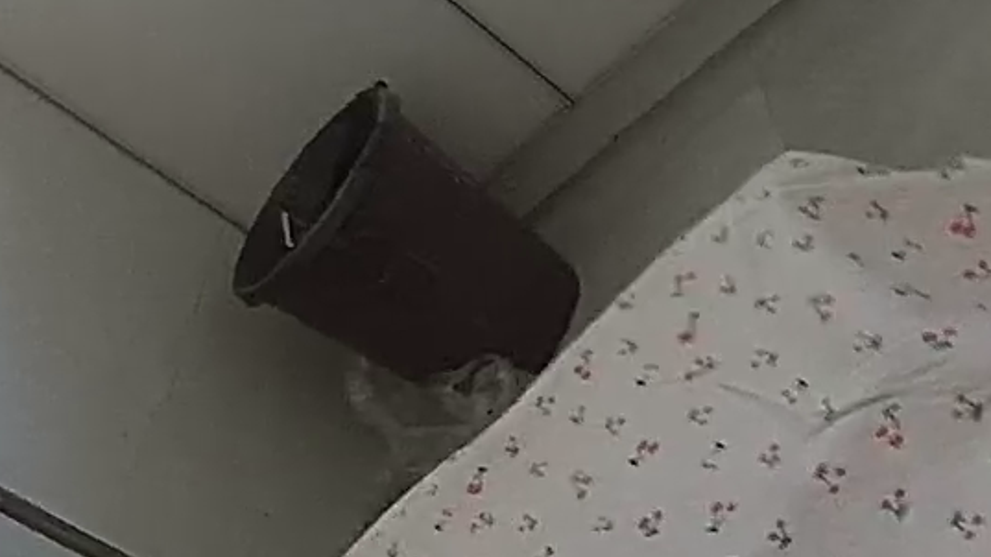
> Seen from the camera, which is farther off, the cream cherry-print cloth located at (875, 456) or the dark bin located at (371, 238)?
dark bin
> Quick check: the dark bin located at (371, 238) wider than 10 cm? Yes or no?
yes
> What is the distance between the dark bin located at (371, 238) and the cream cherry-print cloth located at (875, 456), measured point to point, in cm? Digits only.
72.3
